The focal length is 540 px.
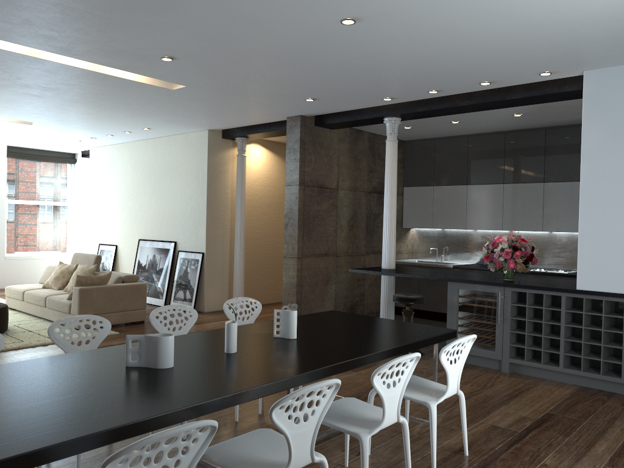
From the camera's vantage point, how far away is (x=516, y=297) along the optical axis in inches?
224

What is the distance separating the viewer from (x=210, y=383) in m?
2.55

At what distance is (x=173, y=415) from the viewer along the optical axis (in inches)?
85.4

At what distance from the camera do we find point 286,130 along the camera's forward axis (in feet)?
26.5

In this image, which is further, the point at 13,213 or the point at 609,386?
the point at 13,213

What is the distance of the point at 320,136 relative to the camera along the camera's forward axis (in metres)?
7.78

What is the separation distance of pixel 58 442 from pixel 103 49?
153 inches

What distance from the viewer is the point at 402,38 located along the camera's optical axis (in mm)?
4314

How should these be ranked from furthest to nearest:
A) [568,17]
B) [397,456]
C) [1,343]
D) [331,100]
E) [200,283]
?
[200,283], [331,100], [568,17], [397,456], [1,343]

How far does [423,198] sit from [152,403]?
7538 mm

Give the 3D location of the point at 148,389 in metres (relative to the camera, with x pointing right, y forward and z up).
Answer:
(-0.74, 2.44, -0.70)

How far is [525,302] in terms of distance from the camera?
5.71 metres

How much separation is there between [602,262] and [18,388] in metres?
4.76

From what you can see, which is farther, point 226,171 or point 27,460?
point 226,171

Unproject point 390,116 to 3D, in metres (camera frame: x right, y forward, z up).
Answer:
(1.01, 6.91, 1.50)

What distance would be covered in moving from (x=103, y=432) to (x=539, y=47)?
4.27m

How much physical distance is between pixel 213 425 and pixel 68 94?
19.2ft

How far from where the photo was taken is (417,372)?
5.54m

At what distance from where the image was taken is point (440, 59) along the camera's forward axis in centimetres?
484

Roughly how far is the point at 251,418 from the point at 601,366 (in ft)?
10.8

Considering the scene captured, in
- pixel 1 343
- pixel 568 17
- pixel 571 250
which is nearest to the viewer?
pixel 1 343

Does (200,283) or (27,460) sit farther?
(200,283)

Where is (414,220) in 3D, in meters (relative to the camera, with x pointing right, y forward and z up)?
(1.76, 9.34, 0.24)
